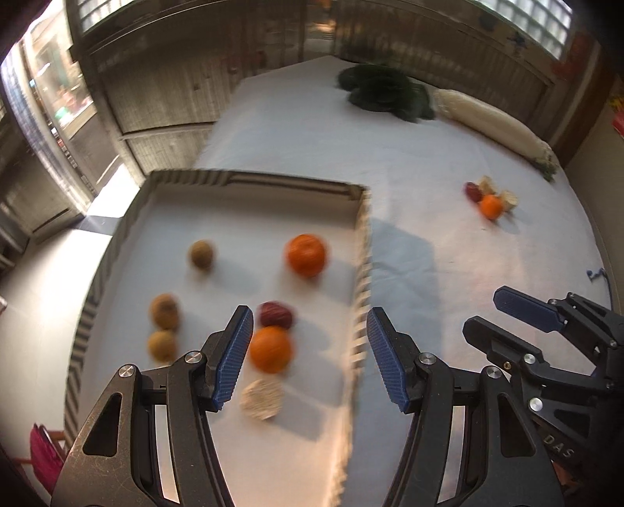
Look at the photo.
Input: I need the width of the orange at (306,254). [centimetres] Answer in JSON.
Output: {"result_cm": 3.4}
Input: At what distance from the camera does the dark red fruit at (275,314) appear in centimetres? Answer in JSON.
Output: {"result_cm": 16.3}
Input: Measure the straight-line distance from the shallow tray at (363,242) to the dark red fruit at (275,314). [centimetres] Answer in JSON.
Output: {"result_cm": 8.9}
